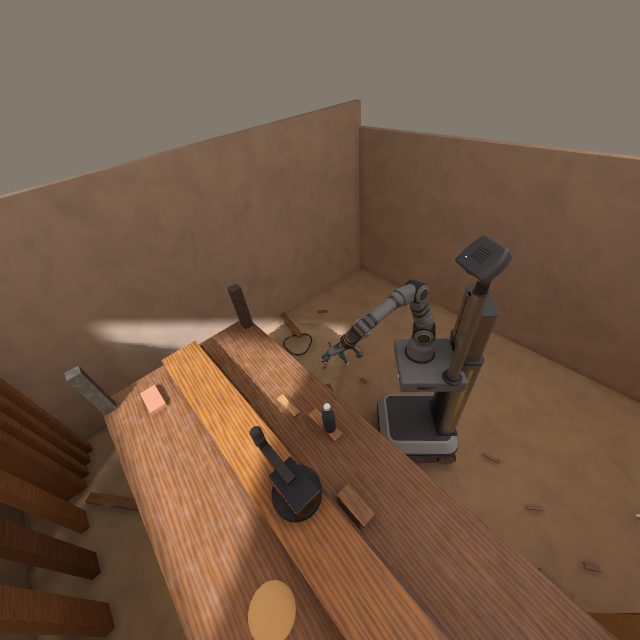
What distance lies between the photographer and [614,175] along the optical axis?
5.486 ft

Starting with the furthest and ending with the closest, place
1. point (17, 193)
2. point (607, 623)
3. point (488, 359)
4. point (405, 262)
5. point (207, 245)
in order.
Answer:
point (405, 262) > point (488, 359) > point (207, 245) > point (17, 193) > point (607, 623)

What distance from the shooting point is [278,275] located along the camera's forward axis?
2914 millimetres

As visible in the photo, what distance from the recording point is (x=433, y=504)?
111.8cm

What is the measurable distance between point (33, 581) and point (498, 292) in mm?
3678

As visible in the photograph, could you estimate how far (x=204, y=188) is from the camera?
6.861ft

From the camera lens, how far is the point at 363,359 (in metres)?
2.695

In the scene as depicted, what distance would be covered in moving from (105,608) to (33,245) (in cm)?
196.3

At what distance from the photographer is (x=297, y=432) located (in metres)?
1.375

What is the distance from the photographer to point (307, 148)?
2485 millimetres

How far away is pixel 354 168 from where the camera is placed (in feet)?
9.616

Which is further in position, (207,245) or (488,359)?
(488,359)

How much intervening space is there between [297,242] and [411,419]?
1.842 meters

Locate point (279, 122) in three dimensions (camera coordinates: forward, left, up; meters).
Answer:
(2.229, 0.298, 1.452)

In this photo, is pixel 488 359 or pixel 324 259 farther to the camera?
pixel 324 259

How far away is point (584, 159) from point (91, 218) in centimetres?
284.9

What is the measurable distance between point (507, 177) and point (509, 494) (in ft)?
6.694

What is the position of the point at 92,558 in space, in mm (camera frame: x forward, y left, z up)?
(1750, 1314, -1377)

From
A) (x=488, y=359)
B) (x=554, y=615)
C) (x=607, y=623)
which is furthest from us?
(x=488, y=359)

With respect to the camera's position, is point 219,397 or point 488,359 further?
point 488,359

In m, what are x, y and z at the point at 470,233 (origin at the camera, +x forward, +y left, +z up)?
(2.460, -1.221, 0.702)

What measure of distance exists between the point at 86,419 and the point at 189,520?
1703mm

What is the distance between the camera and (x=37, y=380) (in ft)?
6.401
